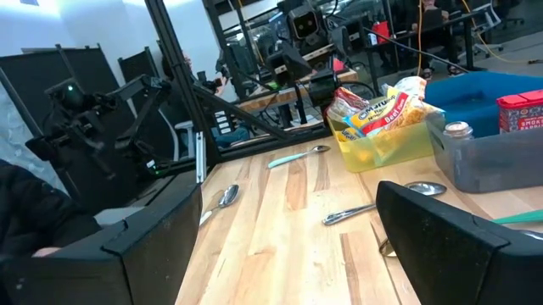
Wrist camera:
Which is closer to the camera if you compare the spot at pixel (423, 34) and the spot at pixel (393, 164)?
The spot at pixel (393, 164).

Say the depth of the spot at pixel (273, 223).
~45.0 centimetres.

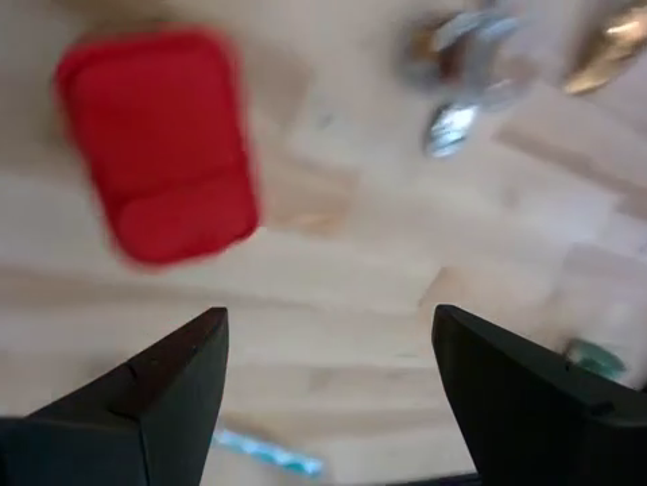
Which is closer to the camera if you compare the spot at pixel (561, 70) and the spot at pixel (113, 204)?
The spot at pixel (113, 204).

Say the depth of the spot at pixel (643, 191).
~36.1 centimetres.

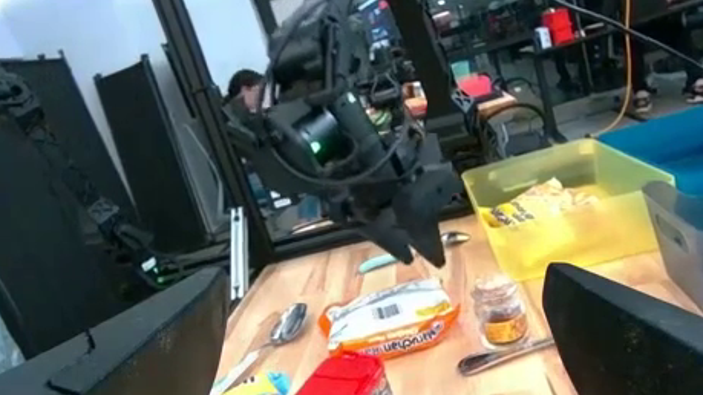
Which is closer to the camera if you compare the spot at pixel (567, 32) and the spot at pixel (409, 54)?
The spot at pixel (409, 54).

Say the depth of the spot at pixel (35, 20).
~349.5 centimetres.

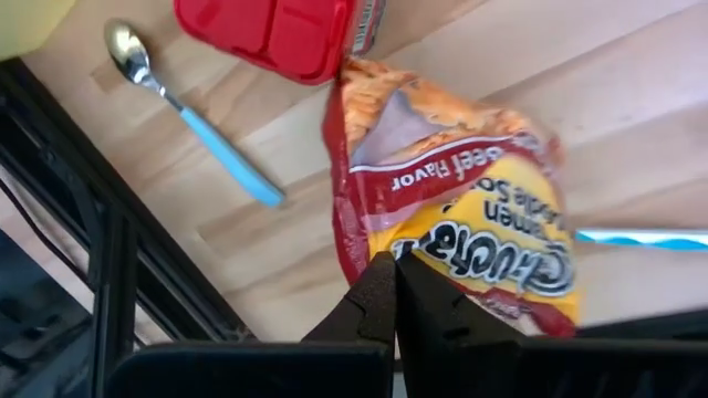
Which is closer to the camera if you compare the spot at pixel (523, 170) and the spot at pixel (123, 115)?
The spot at pixel (523, 170).

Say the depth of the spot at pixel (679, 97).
~17.8 centimetres.

